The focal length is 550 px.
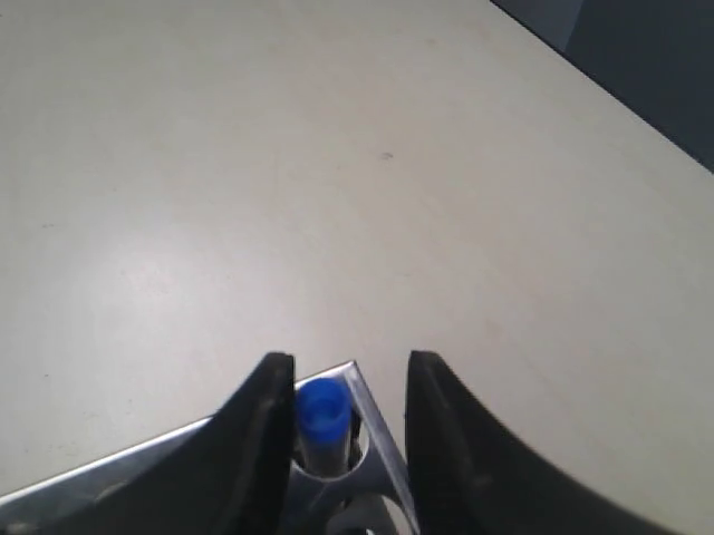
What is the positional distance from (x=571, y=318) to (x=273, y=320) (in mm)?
152

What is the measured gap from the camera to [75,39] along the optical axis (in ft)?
1.463

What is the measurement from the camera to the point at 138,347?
0.260 meters

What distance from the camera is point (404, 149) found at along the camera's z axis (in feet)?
1.220

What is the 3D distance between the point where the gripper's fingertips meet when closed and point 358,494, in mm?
36

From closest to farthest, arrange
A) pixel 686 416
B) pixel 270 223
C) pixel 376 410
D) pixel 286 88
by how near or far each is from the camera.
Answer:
1. pixel 376 410
2. pixel 686 416
3. pixel 270 223
4. pixel 286 88

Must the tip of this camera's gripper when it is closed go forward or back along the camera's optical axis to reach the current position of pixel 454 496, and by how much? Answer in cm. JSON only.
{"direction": "back", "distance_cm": 4.2}

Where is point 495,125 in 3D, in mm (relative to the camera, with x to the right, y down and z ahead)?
(101, -86, 396)

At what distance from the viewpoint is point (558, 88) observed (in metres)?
0.434

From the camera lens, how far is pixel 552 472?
0.074 meters

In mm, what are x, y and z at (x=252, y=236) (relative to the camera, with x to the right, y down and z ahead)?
(-58, -5, 311)

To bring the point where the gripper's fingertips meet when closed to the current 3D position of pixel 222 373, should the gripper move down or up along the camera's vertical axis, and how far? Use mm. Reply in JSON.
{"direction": "down", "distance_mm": 27}

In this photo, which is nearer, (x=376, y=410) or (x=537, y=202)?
(x=376, y=410)

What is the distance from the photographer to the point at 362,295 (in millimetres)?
286

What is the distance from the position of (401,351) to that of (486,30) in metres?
0.348

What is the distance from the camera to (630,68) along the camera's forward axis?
0.784 m

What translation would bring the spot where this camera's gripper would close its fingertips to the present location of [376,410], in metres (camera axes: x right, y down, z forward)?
(0.006, 0.014, 0.032)

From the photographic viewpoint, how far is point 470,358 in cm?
26.5

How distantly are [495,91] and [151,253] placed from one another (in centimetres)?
28.1

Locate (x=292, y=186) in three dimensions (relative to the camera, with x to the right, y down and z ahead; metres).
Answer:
(-0.039, -0.036, 0.341)

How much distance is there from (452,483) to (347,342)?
18.9 centimetres

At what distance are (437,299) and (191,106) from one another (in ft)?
0.754

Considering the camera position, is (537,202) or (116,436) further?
(537,202)

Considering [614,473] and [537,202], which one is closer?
[614,473]

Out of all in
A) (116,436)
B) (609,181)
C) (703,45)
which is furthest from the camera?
(703,45)

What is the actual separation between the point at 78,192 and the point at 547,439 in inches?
11.28

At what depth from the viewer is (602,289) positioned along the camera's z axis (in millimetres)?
299
